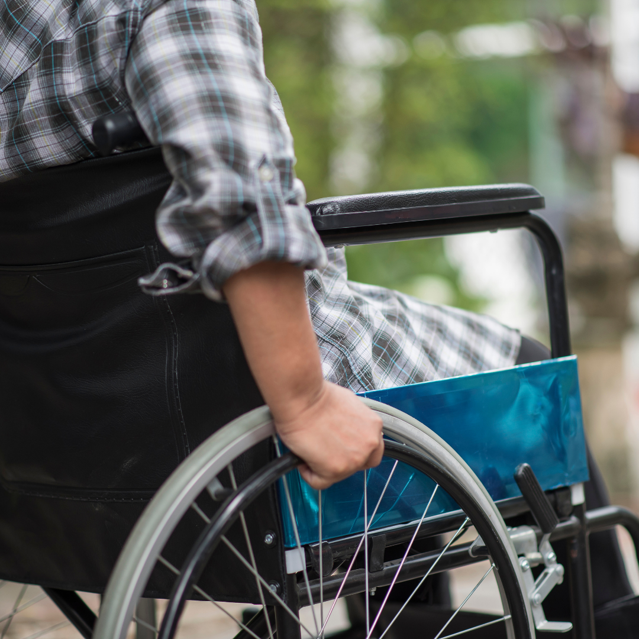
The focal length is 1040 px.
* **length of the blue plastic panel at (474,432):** 1.3 feet
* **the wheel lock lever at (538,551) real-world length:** 0.7 feet
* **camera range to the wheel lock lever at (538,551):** 4.3 feet
